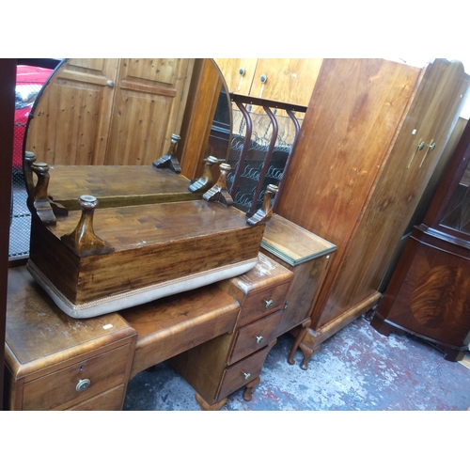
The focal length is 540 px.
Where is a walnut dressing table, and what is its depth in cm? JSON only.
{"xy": [140, 339], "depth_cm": 184.7}
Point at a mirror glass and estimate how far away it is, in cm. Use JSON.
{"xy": [129, 117], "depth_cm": 192.6}
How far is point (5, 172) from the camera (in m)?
1.207
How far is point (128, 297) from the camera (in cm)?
178.9
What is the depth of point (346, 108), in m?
2.689
